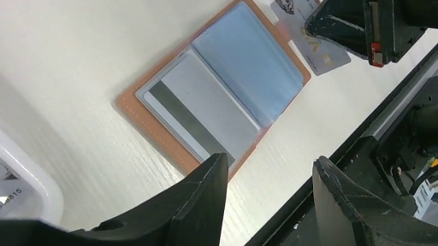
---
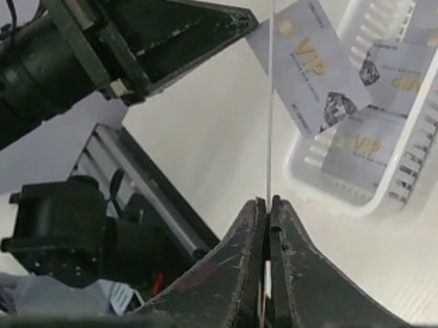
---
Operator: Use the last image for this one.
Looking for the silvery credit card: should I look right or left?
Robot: right
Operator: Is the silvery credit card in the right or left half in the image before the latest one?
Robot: right
